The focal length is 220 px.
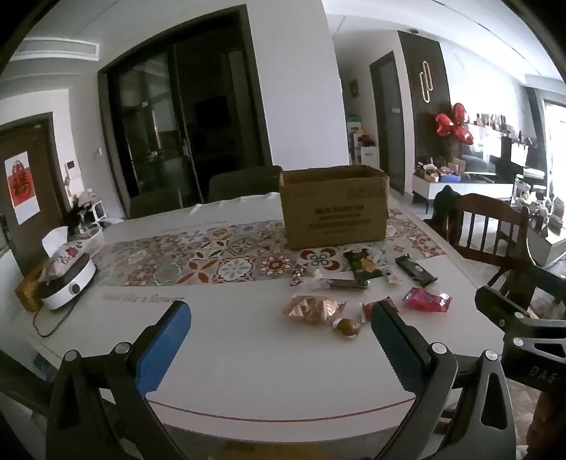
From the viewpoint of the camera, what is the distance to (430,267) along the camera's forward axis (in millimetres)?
358

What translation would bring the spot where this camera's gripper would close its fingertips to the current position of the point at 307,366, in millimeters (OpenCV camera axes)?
(35, 125, 111)

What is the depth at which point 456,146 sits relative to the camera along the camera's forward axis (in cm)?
185.6

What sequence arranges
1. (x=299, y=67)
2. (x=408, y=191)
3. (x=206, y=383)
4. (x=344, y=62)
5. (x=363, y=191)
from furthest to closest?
(x=344, y=62) → (x=408, y=191) → (x=299, y=67) → (x=363, y=191) → (x=206, y=383)

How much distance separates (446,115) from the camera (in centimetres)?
180.2

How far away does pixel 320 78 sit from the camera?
1.258 metres

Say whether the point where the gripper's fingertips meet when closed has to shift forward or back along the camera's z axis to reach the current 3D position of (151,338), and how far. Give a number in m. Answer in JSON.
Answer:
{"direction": "back", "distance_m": 0.061}

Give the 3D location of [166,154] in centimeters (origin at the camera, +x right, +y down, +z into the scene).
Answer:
(-102.4, -77.1, 164.7)

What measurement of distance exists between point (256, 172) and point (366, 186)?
0.661m

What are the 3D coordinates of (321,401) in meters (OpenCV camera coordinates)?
(0.047, 0.182, 0.196)

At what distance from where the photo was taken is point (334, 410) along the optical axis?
182 millimetres

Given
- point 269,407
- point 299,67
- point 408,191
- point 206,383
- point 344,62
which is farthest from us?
point 344,62

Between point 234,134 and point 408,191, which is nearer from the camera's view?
point 234,134

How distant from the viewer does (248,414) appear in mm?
189

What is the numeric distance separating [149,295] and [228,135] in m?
1.593

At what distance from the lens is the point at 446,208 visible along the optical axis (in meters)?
0.531

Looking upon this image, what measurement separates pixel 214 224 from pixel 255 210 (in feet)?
0.500

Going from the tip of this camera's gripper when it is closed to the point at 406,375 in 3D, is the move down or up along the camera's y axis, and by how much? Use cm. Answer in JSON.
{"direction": "down", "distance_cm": 1.8}

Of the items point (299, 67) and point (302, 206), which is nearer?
point (302, 206)

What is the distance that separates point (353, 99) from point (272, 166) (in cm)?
401.9

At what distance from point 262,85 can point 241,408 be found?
172.0cm

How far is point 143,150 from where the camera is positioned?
161.3 centimetres

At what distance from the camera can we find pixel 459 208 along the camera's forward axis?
1.687 ft

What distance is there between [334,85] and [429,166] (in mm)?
1486

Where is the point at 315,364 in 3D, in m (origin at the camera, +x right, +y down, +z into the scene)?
(0.045, 0.157, 0.242)

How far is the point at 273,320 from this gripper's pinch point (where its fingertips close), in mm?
210
